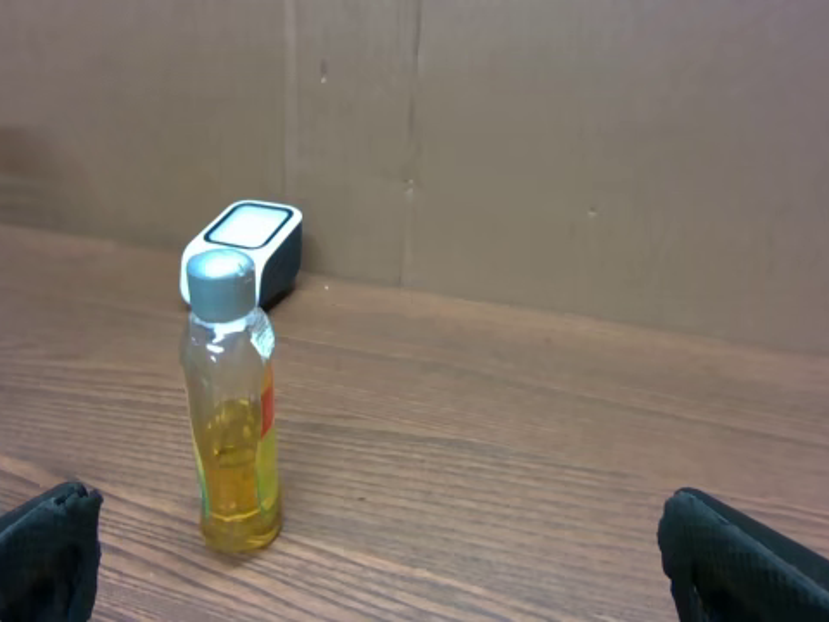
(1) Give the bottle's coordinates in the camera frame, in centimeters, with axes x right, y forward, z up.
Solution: (-7.8, 26.3, -1.7)
